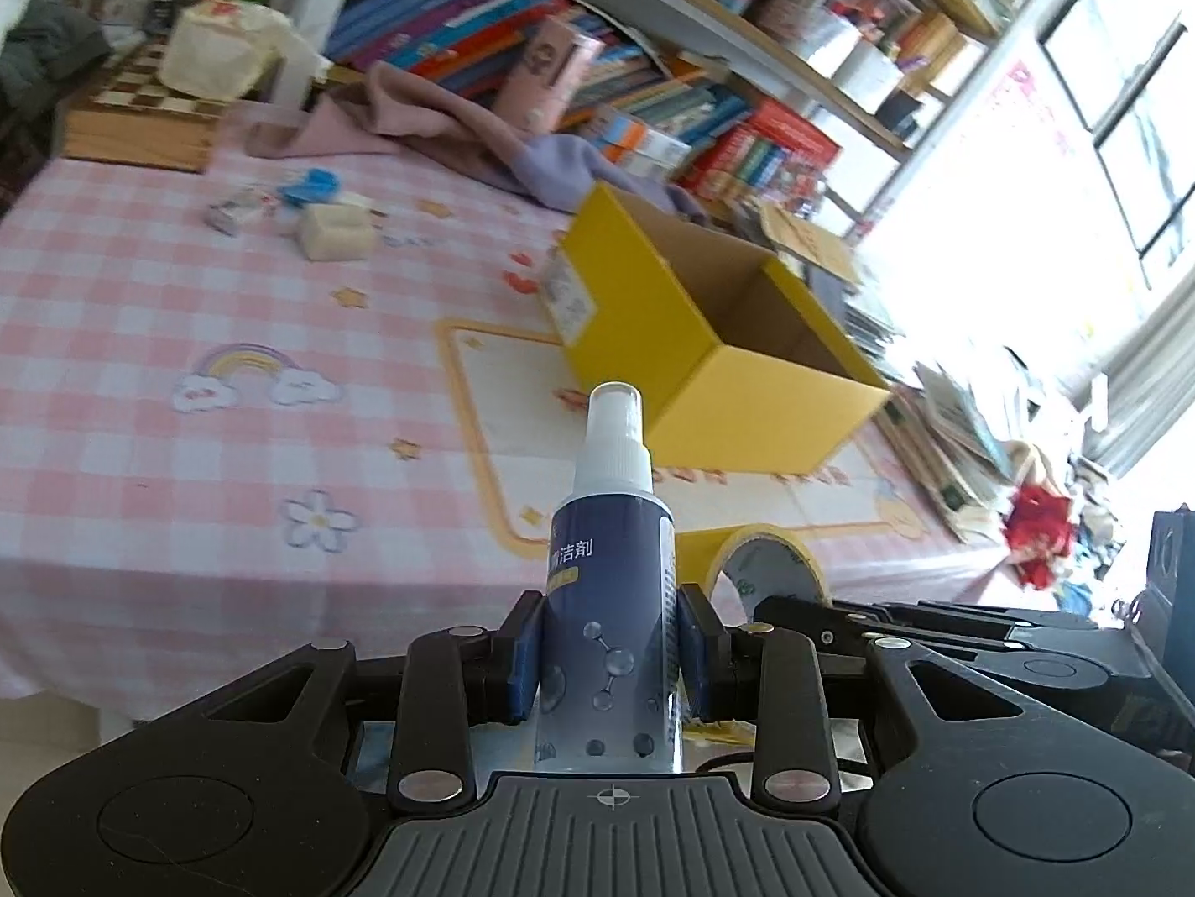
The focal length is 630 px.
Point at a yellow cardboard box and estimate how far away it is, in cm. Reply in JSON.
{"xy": [747, 377], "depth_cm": 41.9}
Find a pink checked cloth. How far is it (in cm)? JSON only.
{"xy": [150, 529], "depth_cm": 23.0}
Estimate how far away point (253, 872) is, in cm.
4.2
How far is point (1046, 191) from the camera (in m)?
1.560
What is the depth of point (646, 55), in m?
0.767
